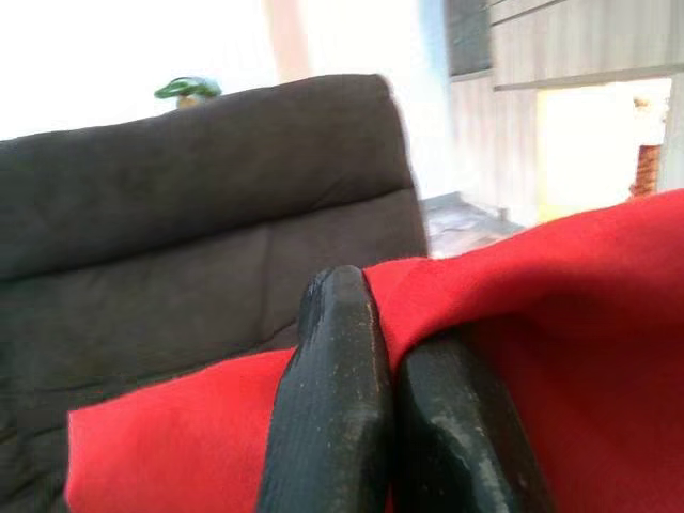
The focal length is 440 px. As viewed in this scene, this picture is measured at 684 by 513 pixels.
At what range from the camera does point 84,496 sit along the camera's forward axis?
0.087 meters

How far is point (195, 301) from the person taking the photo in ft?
2.059

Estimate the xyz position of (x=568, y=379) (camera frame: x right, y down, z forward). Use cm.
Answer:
(3.8, 2.1, 7.4)

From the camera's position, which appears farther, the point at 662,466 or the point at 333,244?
the point at 333,244

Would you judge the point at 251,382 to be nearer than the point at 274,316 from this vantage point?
Yes

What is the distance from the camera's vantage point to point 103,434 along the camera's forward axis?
0.299 ft

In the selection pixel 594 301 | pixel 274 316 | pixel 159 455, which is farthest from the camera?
pixel 274 316

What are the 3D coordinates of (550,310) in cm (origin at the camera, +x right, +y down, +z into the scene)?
(3.2, 0.9, 6.7)

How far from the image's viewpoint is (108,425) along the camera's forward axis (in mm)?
92

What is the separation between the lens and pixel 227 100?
65.5 centimetres

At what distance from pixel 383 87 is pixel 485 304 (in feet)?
2.336

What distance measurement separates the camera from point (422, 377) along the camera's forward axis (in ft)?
0.187

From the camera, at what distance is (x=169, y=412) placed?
0.302ft

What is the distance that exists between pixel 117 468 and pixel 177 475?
1.3 cm

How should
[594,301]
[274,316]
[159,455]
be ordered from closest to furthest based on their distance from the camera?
[594,301]
[159,455]
[274,316]

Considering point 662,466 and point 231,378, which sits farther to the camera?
point 231,378

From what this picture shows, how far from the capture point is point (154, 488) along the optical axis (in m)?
0.084

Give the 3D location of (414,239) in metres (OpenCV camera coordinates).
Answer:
(0.113, -0.023, 0.711)

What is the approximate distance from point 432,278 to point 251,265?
597 mm

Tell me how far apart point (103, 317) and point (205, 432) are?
0.614 metres

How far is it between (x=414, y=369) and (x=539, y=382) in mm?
29

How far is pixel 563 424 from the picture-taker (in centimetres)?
7.4
